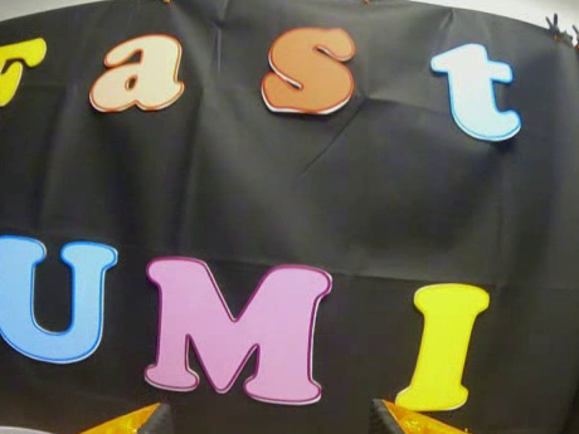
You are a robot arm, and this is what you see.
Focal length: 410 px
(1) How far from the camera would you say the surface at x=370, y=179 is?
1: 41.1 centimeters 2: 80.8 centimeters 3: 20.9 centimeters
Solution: 2: 80.8 centimeters
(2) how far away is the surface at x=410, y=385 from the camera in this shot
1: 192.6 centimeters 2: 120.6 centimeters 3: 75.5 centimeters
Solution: 3: 75.5 centimeters
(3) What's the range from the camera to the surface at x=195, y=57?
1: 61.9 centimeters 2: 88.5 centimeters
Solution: 2: 88.5 centimeters
